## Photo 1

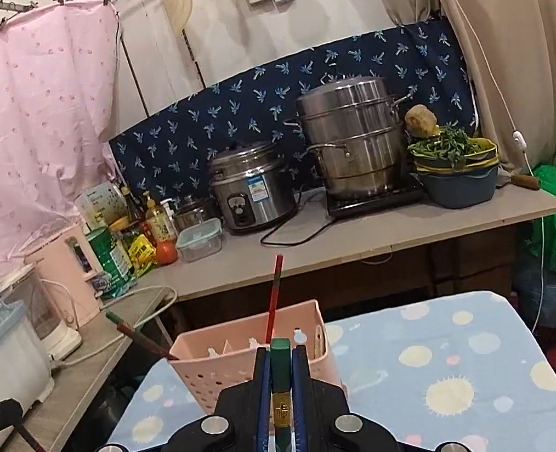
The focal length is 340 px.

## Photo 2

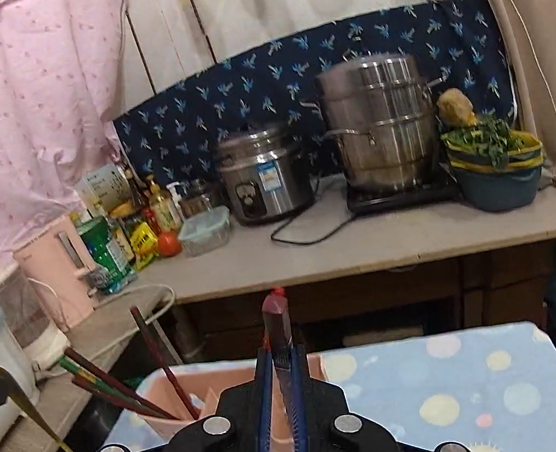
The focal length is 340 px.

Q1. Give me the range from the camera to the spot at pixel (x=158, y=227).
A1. 112.4 cm

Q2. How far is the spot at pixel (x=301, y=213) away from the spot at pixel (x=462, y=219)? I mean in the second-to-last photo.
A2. 52.6 cm

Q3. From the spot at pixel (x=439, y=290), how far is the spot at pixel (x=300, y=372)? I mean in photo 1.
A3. 90.5 cm

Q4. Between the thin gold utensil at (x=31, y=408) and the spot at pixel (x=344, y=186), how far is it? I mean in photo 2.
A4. 104.0 cm

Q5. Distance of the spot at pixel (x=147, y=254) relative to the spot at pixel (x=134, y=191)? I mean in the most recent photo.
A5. 27.8 cm

